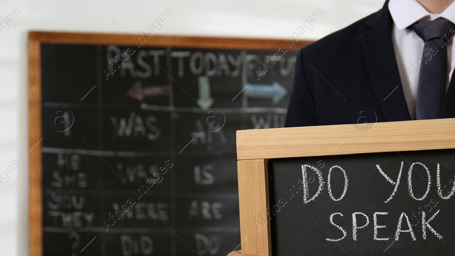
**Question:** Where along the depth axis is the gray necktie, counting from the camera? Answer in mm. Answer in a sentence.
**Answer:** From the lens, the gray necktie is about 748 millimeters away.

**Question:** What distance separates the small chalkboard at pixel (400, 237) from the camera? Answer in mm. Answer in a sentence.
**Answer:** The estimated depth of the small chalkboard at pixel (400, 237) from the camera is 657 millimeters.

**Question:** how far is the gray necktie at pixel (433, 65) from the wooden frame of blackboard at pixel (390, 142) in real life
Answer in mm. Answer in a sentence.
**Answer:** The 3D distance between the wooden frame of blackboard at pixel (390, 142) and the gray necktie at pixel (433, 65) comes to 160 millimeters.

